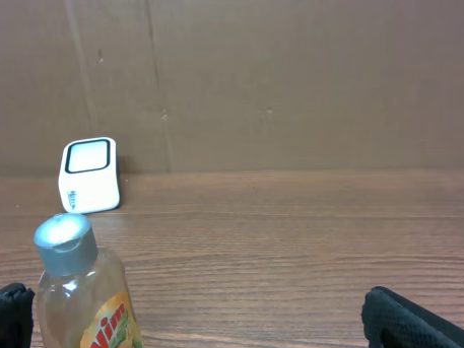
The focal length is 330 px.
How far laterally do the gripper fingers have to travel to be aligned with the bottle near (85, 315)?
7.0 centimetres left
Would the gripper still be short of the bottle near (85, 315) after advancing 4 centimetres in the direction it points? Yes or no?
yes
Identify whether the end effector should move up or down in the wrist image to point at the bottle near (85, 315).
down
